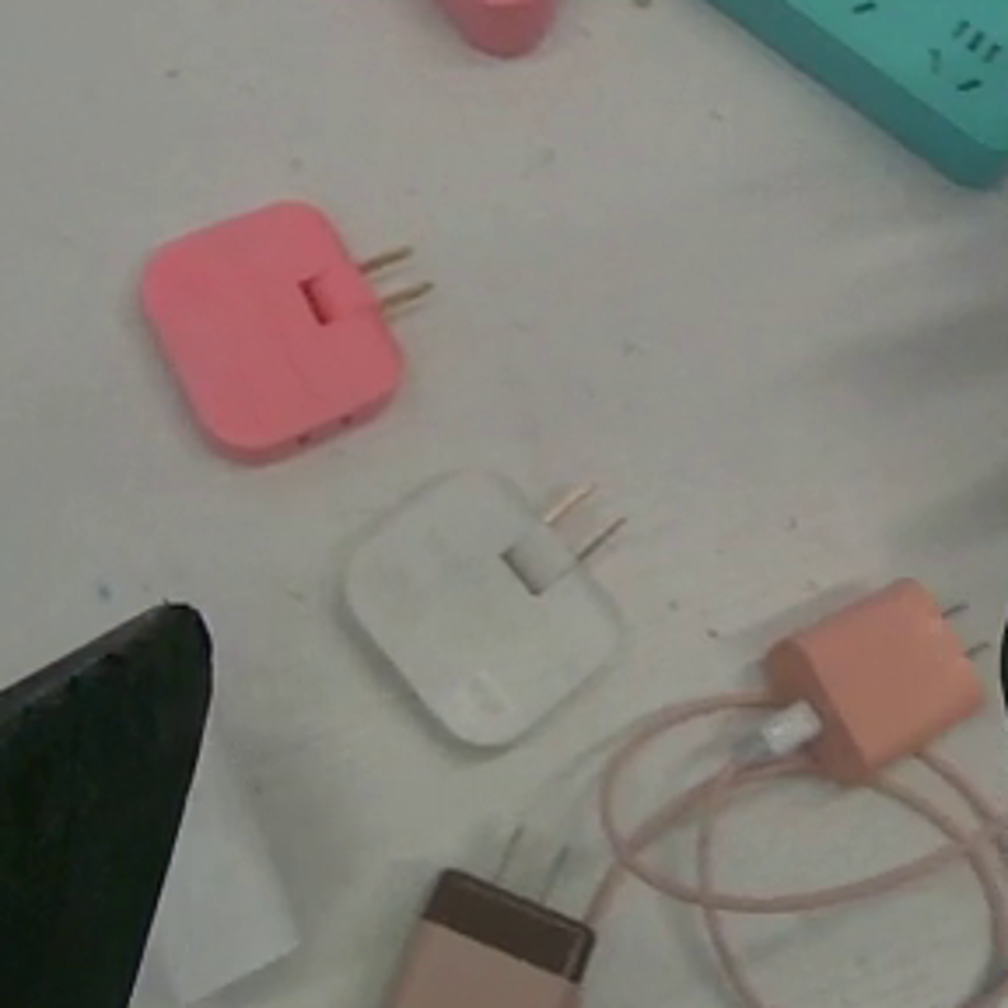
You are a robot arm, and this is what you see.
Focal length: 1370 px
[request] Counting objects from the left edge of the photo, would the pink charger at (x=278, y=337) be counted before the white plug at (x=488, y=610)?
[reply] yes
[request] A graduated filter darkens the photo progressively toward its top edge. Which of the pink charger or the white plug gets darkened more?
[reply] the pink charger
[request] Listing them right to left as the camera sees them, which should I name first, the pink charger or the white plug?
[reply] the white plug
